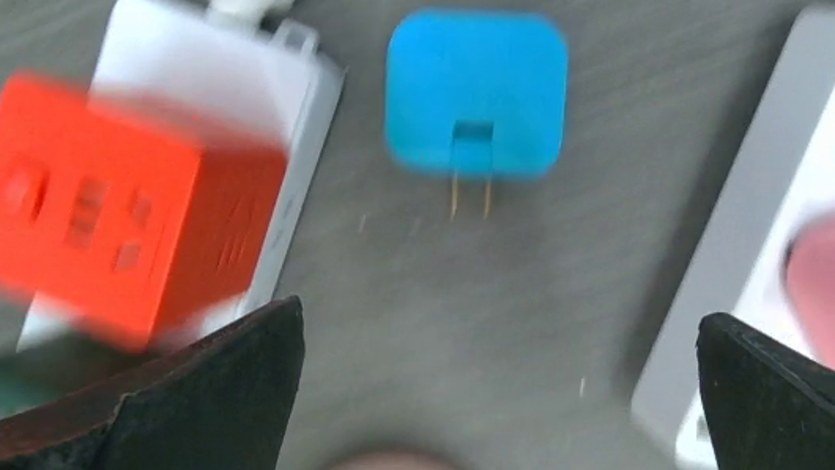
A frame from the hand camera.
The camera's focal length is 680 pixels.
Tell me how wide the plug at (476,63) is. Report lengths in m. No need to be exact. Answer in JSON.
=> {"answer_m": 0.06}
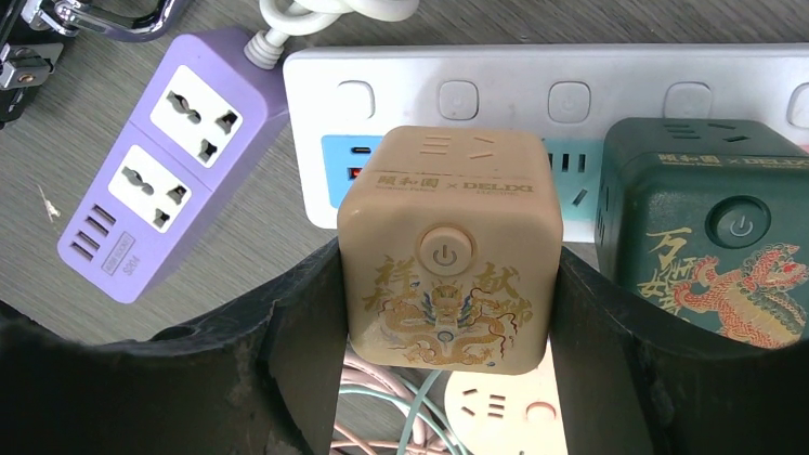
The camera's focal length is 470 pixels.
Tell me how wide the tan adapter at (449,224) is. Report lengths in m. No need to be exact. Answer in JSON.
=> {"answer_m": 0.06}
